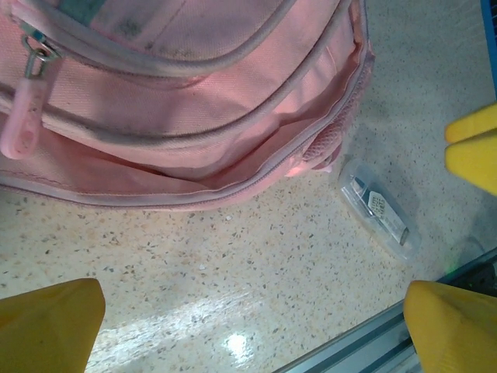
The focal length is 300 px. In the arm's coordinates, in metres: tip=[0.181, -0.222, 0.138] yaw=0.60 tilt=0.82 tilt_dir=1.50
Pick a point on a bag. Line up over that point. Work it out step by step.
Bag: pixel (195, 101)
Where the gripper would land: (147, 260)
Gap right in the image: about -0.004 m
Gap up in the image: about 0.077 m
Image right, in the arm's axes = (cos(yaw), sin(yaw)) = (cos(0.60), sin(0.60)) = (0.825, 0.565)
Image up, in the arm's axes = (-sin(yaw), cos(yaw)) = (-0.565, 0.825)
Move = gap right * image right + gap up * image up = -0.004 * (0.825, 0.565) + 0.077 * (-0.565, 0.825) = (-0.047, 0.061) m
Goal = tip + move = (0.181, -0.222) + (-0.047, 0.061) = (0.134, -0.161) m
Distance to move = sqrt((-0.047)^2 + 0.061^2) = 0.077 m
Already lined up (within 0.02 m)? 0.077 >= 0.02, so no
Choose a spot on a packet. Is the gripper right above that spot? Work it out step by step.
Packet: pixel (380, 210)
Where the gripper would land: (147, 260)
Gap right in the image: about 0.219 m
Gap up in the image: about 0.039 m
Image right, in the arm's axes = (cos(yaw), sin(yaw)) = (cos(0.60), sin(0.60)) = (0.825, 0.565)
Image up, in the arm's axes = (-sin(yaw), cos(yaw)) = (-0.565, 0.825)
Move = gap right * image right + gap up * image up = 0.219 * (0.825, 0.565) + 0.039 * (-0.565, 0.825) = (0.159, 0.156) m
Goal = tip + move = (0.181, -0.222) + (0.159, 0.156) = (0.340, -0.066) m
Distance to move = sqrt(0.159^2 + 0.156^2) = 0.223 m
Lined up (within 0.02 m)? 0.223 >= 0.02, so no
